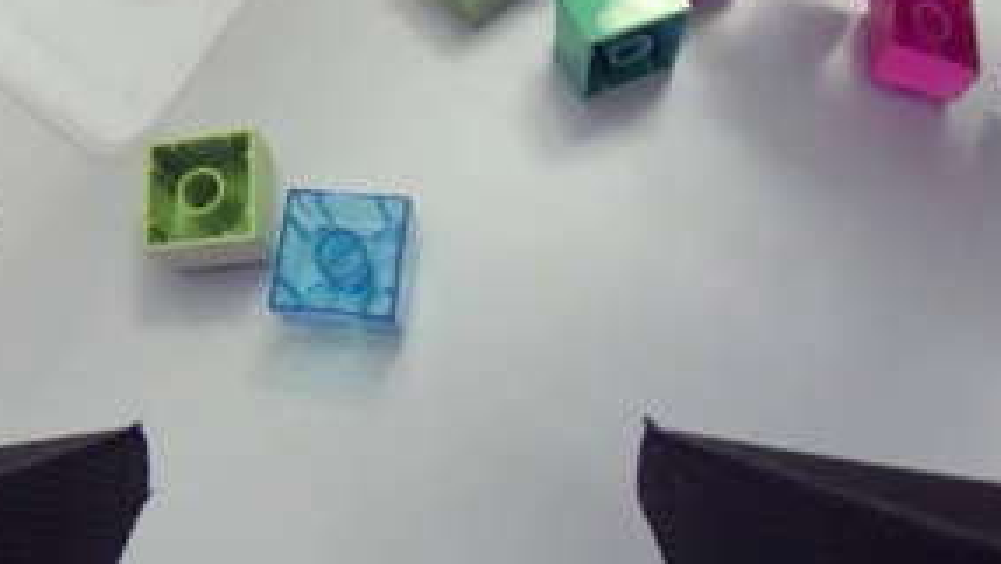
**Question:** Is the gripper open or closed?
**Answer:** The gripper is open.

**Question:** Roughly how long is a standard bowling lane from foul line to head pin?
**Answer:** About 18 metres (60 feet)

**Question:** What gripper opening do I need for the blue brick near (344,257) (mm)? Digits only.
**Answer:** 33

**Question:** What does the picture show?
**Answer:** Several colourful toy bricks lie on a pale surface, with a whitish plastic object in one corner and two dark gripper fingers at the bottom.

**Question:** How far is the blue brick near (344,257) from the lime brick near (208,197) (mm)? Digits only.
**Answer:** 47

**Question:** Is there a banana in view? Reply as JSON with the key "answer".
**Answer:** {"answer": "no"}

